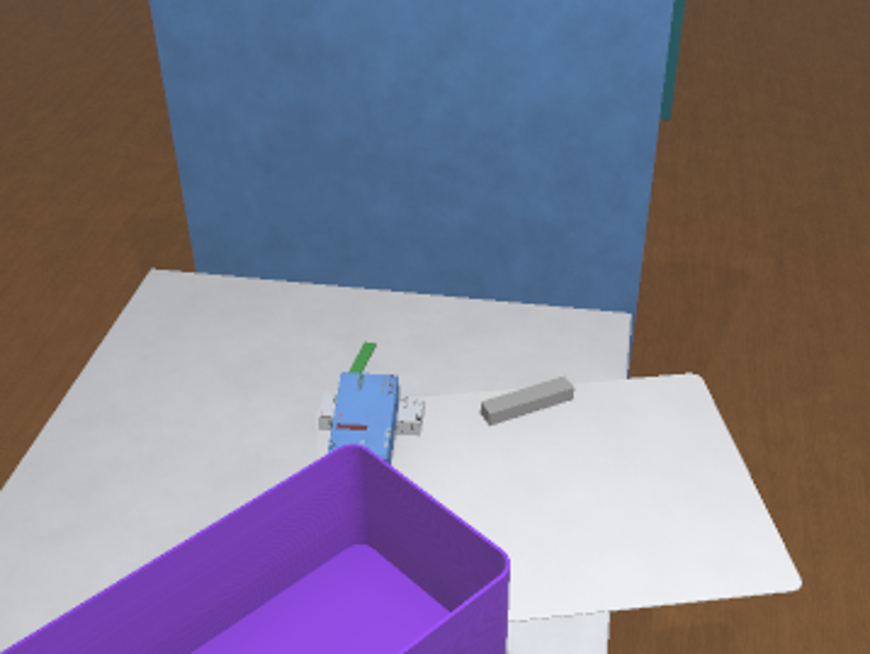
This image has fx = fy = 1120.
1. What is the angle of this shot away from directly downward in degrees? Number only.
54
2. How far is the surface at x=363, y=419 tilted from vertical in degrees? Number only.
73
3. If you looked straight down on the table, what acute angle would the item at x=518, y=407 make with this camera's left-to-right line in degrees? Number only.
25
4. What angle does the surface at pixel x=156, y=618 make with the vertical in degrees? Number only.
0
